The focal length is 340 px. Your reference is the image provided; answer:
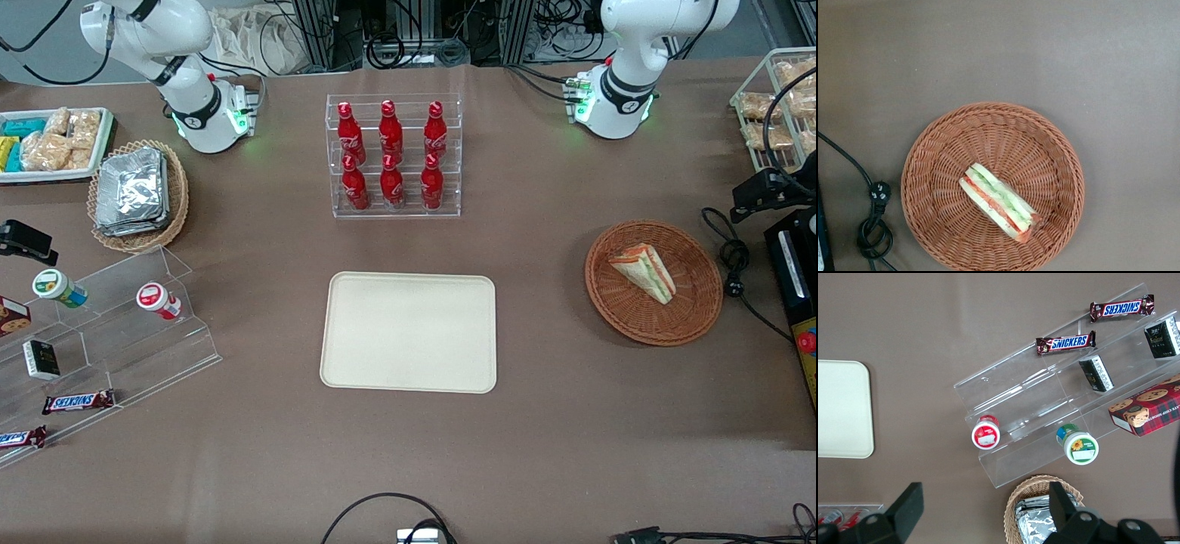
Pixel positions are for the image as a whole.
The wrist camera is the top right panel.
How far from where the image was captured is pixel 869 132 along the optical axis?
0.593 m

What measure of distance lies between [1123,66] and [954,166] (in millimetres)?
328

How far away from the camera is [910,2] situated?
0.570 metres

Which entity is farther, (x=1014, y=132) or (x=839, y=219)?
(x=839, y=219)

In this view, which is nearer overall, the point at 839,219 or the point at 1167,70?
the point at 1167,70

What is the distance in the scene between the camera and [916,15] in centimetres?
57.1

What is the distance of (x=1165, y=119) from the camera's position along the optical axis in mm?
573

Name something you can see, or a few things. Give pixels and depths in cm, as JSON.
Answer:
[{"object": "sandwich", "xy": [998, 202], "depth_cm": 50.5}, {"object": "basket", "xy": [935, 164], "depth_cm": 58.0}]

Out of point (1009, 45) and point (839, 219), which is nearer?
point (1009, 45)

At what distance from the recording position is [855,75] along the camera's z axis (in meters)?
0.584

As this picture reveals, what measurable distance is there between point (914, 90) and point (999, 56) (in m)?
0.150

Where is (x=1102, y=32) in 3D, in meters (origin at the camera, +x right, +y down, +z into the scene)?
(0.169, -0.168, 0.563)

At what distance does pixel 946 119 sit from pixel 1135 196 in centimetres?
35.5

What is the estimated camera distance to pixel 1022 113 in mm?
523

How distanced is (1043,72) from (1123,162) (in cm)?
21.0

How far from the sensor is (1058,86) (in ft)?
1.885

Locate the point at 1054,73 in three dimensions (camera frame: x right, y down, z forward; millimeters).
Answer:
(93, -102, 572)

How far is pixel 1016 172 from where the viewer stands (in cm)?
57.6
